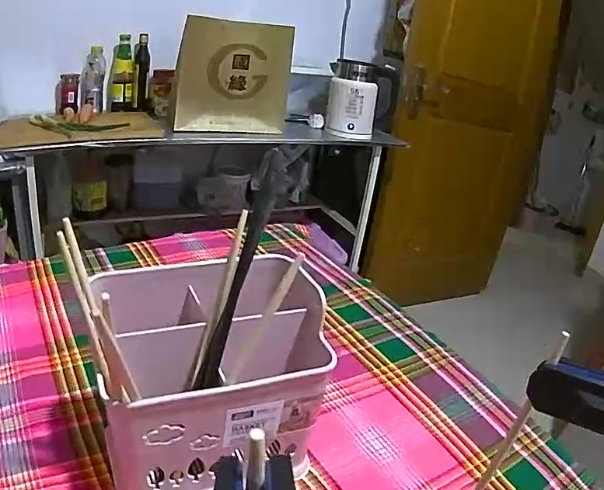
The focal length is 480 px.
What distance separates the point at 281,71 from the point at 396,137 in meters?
0.46

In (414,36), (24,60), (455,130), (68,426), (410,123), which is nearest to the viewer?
(68,426)

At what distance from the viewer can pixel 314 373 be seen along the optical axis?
0.925 ft

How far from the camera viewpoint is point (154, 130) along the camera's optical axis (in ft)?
3.73

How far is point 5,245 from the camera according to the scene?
1.05 m

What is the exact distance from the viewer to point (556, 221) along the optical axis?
3662mm

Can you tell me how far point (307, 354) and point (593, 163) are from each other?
168.97 inches

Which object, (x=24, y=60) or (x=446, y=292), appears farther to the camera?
(x=446, y=292)

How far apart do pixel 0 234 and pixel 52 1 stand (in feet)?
2.54

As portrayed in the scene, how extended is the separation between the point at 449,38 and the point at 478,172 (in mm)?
592

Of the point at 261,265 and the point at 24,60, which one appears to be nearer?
the point at 261,265

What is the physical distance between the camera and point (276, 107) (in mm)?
1269

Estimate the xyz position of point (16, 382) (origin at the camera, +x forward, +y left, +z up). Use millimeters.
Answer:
(361, 256, -114)

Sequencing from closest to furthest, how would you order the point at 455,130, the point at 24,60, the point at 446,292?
1. the point at 24,60
2. the point at 455,130
3. the point at 446,292

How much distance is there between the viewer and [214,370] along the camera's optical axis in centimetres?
28.0

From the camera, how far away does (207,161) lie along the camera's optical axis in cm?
164.8

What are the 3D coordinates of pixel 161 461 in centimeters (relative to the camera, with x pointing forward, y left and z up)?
(26.3, 8.6, -13.2)

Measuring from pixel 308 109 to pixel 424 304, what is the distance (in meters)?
0.99

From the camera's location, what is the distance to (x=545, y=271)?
2.76m

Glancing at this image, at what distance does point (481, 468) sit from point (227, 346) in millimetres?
248

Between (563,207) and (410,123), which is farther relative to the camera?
(563,207)

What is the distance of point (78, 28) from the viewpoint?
1.29 meters

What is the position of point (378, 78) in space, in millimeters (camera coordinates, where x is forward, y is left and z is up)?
(1371, -233, 509)
